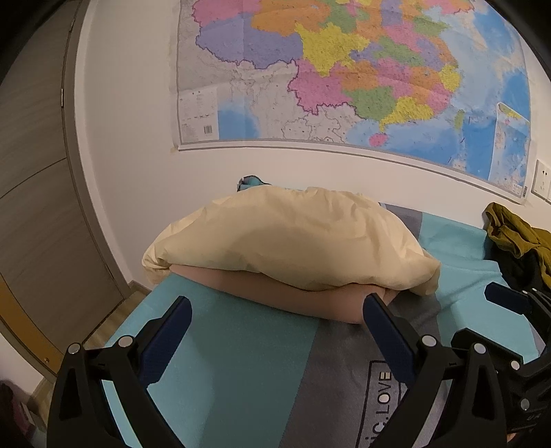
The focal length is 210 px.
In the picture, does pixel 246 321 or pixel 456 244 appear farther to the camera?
pixel 456 244

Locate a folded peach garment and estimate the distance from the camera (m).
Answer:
(295, 296), 0.233 m

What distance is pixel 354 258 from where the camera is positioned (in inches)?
9.10

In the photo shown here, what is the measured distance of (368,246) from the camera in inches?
9.42

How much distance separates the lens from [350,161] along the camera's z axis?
0.393 metres

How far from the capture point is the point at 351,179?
409 millimetres

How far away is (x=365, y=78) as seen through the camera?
28.8cm

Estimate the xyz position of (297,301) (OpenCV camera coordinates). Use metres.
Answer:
(0.025, 0.075, 0.230)

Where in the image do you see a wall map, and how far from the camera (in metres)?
(344, 69), 0.287 metres

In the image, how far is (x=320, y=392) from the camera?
16.1 centimetres

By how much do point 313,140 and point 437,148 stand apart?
26.5 centimetres

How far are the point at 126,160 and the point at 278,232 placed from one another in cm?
62.1

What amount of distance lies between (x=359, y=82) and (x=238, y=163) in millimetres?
312

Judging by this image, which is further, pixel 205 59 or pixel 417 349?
pixel 205 59

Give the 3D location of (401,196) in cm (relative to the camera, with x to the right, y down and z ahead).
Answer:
(26.6, -8.1, 38.5)

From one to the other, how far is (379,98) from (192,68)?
41.4cm

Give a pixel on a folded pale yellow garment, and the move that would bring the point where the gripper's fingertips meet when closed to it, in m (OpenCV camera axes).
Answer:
[289, 241], offset (0.018, -0.027, 0.127)

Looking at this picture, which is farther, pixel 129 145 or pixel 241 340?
pixel 129 145

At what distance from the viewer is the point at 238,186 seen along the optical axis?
483mm

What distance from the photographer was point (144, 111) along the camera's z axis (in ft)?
1.446
